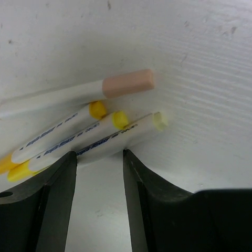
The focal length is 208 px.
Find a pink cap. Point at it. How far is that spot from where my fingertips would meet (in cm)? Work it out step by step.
Where the fingertips would meet: at (99, 154), depth: about 14.9 cm
Pink cap: at (128, 83), depth: about 12.0 cm
Ahead = object depth - fingertip depth = 12.0 - 14.9 = -2.9 cm
Right of the fingertips: about 1.7 cm
Down from the fingertips: about -4.4 cm
Total distance = sqrt(ahead^2 + right^2 + down^2) = sqrt((-2.9)^2 + 1.7^2 + (-4.4)^2) = 5.5 cm
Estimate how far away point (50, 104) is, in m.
0.150
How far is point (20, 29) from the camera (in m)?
0.134
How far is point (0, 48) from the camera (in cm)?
14.3
